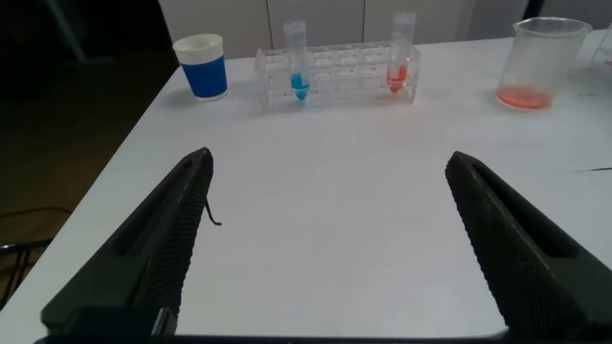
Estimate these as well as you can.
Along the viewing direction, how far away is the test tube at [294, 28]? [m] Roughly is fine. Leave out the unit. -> 0.44
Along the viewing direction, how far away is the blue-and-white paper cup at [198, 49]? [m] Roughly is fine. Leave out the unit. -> 0.46
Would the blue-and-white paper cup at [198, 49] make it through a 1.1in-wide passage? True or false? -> false
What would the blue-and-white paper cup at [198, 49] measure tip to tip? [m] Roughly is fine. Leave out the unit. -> 0.11
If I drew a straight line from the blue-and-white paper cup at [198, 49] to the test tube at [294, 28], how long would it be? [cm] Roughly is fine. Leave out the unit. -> 15
